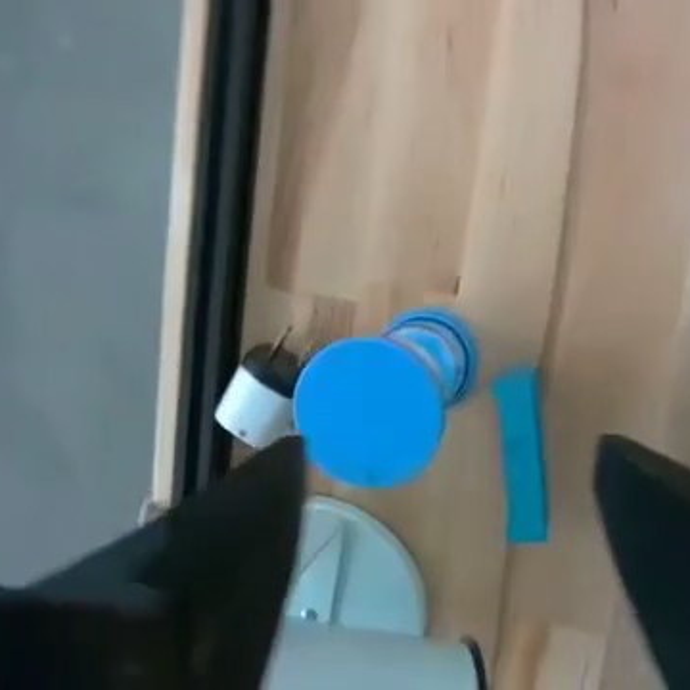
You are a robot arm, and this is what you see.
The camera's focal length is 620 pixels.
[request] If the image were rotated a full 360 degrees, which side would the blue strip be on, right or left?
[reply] right
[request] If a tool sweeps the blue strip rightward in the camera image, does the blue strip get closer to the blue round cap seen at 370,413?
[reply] no
